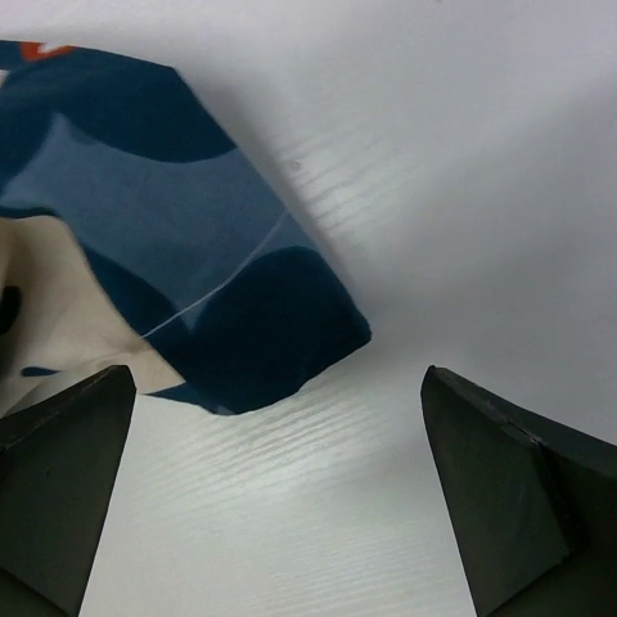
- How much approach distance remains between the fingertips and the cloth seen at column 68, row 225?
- Roughly 25 millimetres ahead of the tips.
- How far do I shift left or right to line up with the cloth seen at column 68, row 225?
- Maybe 57 millimetres left.
